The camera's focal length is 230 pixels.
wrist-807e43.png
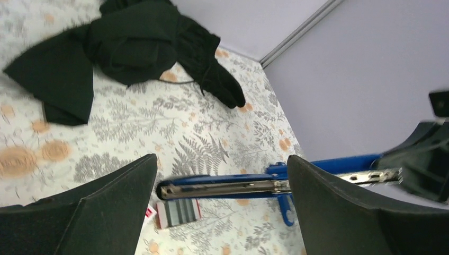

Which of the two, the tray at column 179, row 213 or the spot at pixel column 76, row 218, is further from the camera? the tray at column 179, row 213
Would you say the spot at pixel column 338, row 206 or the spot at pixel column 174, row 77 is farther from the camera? the spot at pixel column 174, row 77
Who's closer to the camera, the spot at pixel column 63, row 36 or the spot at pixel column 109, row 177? the spot at pixel column 109, row 177
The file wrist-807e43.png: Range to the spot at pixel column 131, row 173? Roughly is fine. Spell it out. eleven centimetres
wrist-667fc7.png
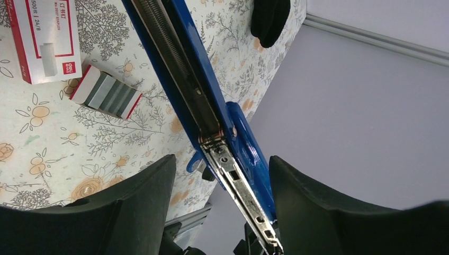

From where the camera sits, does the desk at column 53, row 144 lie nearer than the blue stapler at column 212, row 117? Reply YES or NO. NO
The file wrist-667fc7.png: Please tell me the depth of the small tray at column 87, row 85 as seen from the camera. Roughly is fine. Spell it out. twenty-one centimetres
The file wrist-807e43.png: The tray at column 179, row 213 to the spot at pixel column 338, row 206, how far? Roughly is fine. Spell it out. thirty-one centimetres
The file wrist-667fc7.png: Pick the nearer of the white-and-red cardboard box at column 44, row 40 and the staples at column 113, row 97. the white-and-red cardboard box
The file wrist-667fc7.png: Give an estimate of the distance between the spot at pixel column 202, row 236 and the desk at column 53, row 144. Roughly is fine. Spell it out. seventy centimetres
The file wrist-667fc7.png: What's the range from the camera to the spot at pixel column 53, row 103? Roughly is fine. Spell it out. twenty centimetres
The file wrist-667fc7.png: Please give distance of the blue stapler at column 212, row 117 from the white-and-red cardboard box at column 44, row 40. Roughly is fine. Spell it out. fourteen centimetres
